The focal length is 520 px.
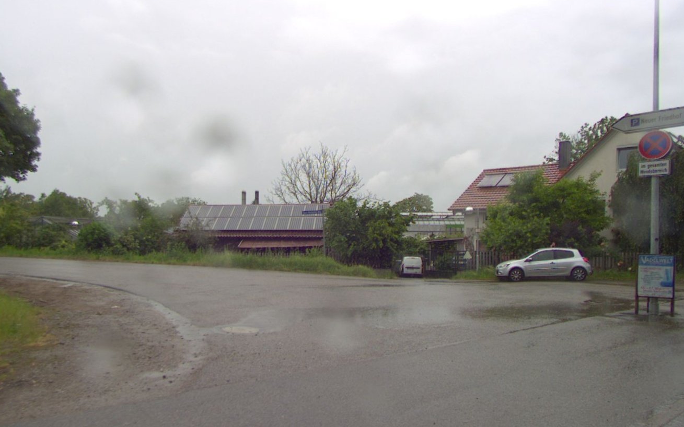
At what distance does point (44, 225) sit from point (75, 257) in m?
16.0

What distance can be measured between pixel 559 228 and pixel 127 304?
23114mm

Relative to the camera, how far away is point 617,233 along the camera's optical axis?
31.6 m

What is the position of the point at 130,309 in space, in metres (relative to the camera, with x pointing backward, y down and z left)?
(-9.63, 1.81, 4.12)

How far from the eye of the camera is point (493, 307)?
11.8 meters

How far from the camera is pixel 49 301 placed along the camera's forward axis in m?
10.4

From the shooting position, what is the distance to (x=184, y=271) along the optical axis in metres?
18.0

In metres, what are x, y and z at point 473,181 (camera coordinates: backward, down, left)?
(-40.28, -2.26, -9.54)

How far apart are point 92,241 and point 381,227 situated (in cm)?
1483

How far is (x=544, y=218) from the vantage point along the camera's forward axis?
26825 millimetres

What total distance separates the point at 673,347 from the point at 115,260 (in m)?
20.5

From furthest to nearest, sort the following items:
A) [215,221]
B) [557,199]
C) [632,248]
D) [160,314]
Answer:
[215,221], [557,199], [632,248], [160,314]

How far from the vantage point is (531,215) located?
28484mm

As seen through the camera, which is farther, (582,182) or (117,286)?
(582,182)

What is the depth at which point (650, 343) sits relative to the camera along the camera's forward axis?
317 inches

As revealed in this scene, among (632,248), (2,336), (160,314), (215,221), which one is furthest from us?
(215,221)

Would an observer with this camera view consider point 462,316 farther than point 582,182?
No

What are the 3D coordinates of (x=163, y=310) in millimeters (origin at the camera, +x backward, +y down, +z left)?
(-9859, 1851, 3534)

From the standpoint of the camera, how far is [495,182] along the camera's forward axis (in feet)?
126

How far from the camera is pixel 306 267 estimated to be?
21.5m

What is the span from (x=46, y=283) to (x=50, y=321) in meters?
6.47

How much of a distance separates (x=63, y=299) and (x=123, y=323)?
361 centimetres

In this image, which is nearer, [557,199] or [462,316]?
[462,316]
